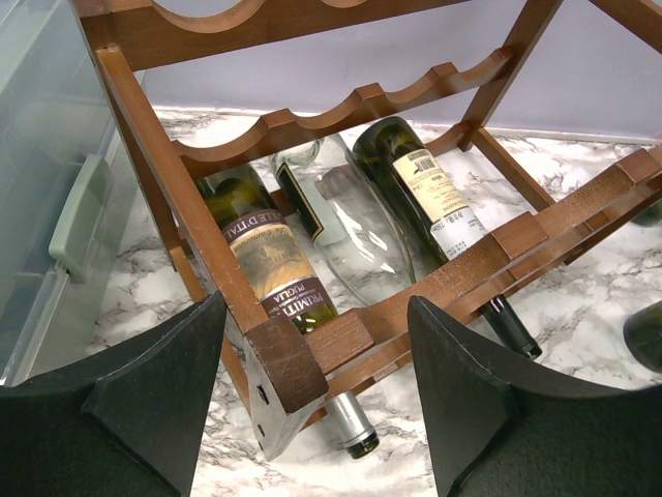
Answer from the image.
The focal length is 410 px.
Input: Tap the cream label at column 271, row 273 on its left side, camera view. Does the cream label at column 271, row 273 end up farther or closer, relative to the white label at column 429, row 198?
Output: Closer
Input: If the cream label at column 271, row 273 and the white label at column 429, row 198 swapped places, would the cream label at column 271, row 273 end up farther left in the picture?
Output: No
